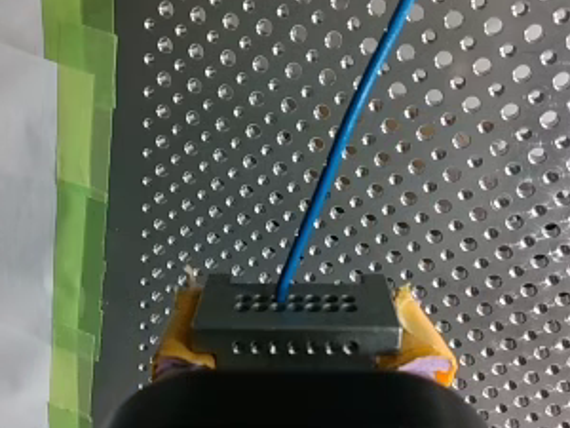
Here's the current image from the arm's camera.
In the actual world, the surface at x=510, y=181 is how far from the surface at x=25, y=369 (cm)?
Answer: 42.4 centimetres
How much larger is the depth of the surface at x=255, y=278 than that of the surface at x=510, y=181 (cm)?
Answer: 7.2 centimetres
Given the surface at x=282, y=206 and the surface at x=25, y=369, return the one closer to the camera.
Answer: The surface at x=282, y=206
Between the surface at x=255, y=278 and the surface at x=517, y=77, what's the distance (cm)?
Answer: 20.4 centimetres
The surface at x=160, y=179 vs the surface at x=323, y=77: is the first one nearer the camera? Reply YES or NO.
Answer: NO
